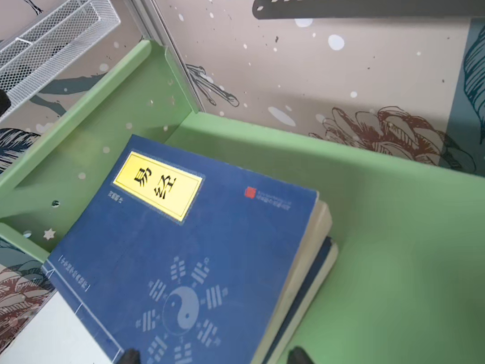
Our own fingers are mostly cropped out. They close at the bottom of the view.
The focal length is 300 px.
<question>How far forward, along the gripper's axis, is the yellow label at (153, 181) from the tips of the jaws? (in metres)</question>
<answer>0.147</answer>
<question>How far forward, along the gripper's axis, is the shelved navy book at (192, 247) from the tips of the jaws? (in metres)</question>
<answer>0.090</answer>
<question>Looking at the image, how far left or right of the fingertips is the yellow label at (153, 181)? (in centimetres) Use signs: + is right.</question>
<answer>-4.3</answer>
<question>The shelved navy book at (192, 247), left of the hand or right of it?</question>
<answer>left</answer>
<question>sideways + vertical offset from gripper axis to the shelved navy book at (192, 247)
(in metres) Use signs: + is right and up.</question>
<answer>-0.011, -0.026</answer>
